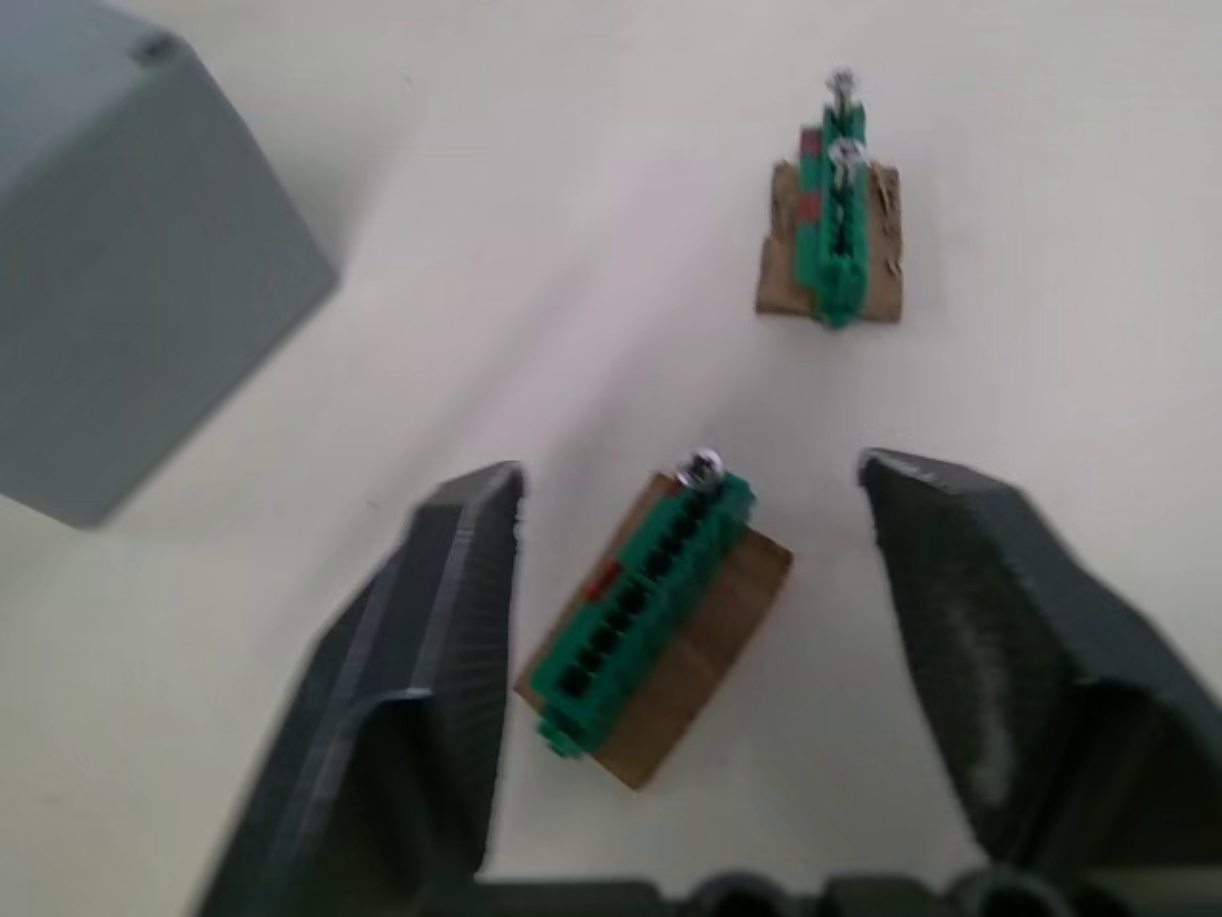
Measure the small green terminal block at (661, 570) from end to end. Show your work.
Actual size ≈ 4.6 cm
Edges: (546, 738), (728, 474)
Size in the image = √((728 - 546)² + (738 - 474)²) = 321 px
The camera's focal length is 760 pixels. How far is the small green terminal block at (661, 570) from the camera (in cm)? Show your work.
Distance from the camera = focal length · actual size / size in the image = 760 · 4.6 / 321 = 10.9 cm
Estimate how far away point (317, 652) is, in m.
0.068
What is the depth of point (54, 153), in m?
0.107
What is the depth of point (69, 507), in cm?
13.8
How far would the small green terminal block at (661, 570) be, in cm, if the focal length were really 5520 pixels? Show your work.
Distance from the camera = focal length · actual size / size in the image = 5520 · 4.6 / 321 = 79.1 cm
